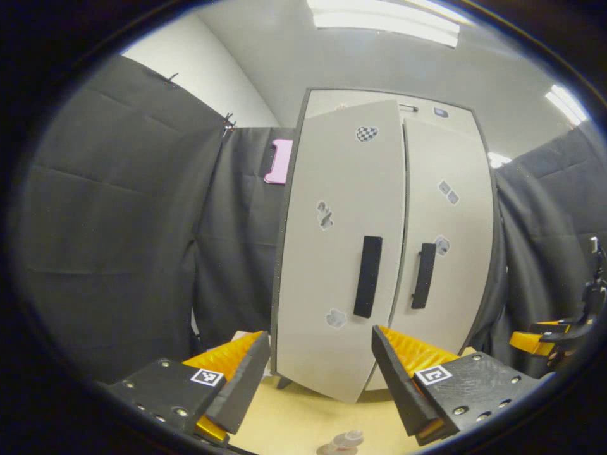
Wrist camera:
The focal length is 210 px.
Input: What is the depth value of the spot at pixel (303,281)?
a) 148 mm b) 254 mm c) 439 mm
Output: c
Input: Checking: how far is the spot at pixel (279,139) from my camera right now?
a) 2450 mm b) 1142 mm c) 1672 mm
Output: b
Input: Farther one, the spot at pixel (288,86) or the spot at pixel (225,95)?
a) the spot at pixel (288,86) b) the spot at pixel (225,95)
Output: a
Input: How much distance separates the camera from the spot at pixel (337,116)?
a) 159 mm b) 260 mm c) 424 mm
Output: c
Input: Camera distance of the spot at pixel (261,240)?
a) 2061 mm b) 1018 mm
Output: b
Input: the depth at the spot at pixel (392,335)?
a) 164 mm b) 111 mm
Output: b
